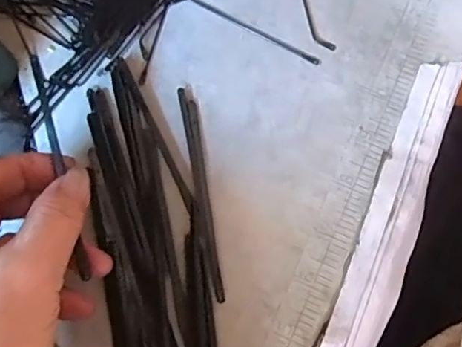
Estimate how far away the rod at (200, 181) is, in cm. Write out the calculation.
Endpoints: (186, 87), (217, 301)
Physical size ~ 10.5 cm
Size in the image = sqrt((217 - 186)**2 + (301 - 87)**2) = 216 px
Focal length ~ 540 px
Distance = focal length * physical size / size in the image = 540 * 10.5 / 216 = 26.2 cm
